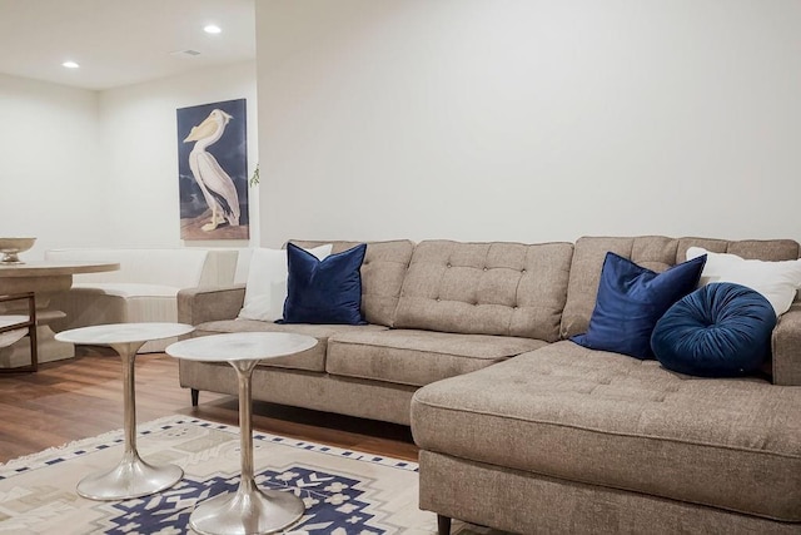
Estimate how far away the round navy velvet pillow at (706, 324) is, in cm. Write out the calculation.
Edge pixels: (653, 329), (774, 328)
Actual size ≈ 37.7 cm
Size in pixels = √((774 − 653)² + (329 − 328)²) = 121 px
Focal length ≈ 680 px
Distance = focal length × actual size / size in pixels = 680 × 37.7 / 121 = 211.9 cm
